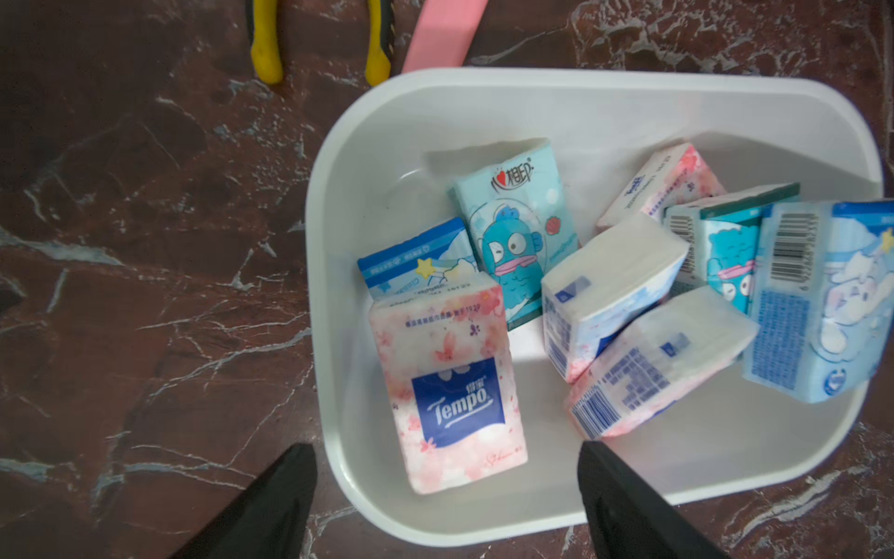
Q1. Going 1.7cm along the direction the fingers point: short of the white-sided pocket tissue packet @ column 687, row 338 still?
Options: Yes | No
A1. Yes

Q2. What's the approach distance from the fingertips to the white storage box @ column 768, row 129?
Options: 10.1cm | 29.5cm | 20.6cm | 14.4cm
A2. 10.1cm

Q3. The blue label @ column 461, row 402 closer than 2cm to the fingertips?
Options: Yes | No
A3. No

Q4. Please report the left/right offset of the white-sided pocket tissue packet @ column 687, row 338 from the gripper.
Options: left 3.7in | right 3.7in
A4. right 3.7in

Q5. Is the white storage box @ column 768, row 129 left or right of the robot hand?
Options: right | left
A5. right

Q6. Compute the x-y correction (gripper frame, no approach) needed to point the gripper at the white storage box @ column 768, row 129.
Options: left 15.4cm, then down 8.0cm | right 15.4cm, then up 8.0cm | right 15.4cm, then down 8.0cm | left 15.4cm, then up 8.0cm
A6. right 15.4cm, then up 8.0cm

